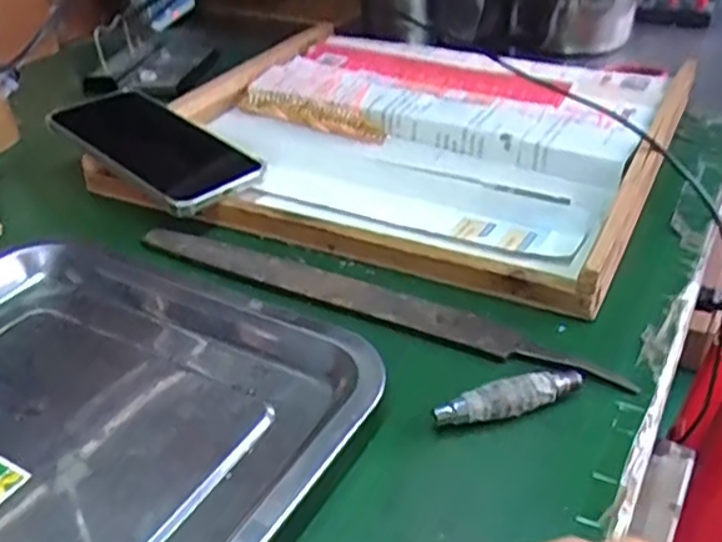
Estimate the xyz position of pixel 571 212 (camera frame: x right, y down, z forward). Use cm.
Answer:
(12.9, -3.6, 44.3)

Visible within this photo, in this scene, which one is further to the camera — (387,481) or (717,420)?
(717,420)

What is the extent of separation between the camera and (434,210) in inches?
19.41

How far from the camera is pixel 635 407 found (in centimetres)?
33.2

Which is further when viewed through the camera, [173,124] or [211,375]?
[173,124]

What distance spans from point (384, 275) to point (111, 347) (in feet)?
0.521

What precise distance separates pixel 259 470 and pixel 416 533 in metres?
0.074

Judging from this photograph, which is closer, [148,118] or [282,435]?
[282,435]

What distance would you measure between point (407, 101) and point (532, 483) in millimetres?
370

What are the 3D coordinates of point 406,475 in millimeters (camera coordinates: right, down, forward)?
(19, 86, 304)

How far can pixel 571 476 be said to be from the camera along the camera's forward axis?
304 mm

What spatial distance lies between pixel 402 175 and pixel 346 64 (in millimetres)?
219

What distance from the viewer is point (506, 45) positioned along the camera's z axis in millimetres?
770

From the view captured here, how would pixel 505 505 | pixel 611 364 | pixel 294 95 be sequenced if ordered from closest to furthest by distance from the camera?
1. pixel 505 505
2. pixel 611 364
3. pixel 294 95

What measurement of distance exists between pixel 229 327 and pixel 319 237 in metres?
0.101

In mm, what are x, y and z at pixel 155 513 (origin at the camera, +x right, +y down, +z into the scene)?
(-83, 98, 291)

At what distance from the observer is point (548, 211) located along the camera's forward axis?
450mm

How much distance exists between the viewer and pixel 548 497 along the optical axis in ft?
0.978

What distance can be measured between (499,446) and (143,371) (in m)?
0.179

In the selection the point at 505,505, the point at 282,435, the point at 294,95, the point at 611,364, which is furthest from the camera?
the point at 294,95

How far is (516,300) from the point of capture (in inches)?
15.80

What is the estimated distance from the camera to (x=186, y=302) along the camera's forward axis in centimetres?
39.8

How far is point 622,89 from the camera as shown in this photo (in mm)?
613
